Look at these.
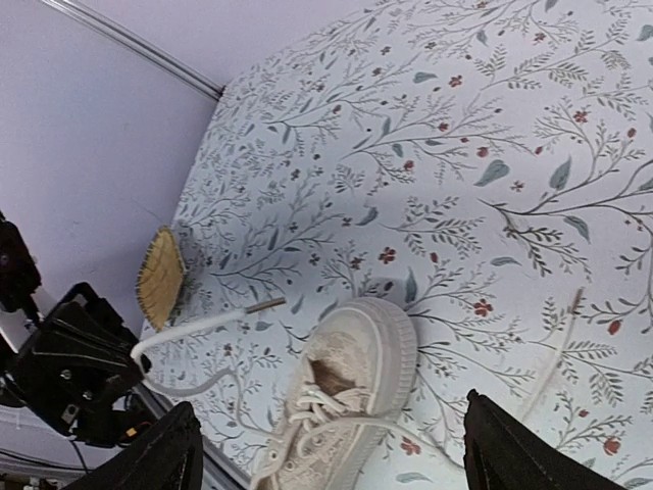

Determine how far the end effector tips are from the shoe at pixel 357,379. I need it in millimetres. 160mm
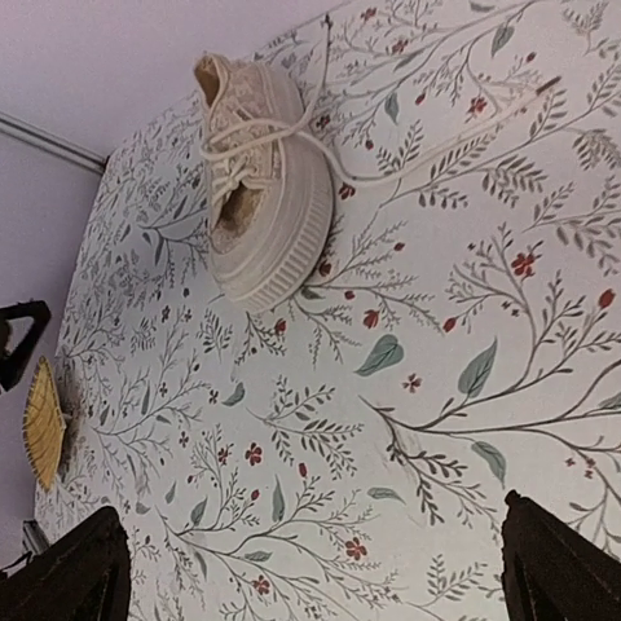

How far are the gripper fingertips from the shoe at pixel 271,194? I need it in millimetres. 231mm
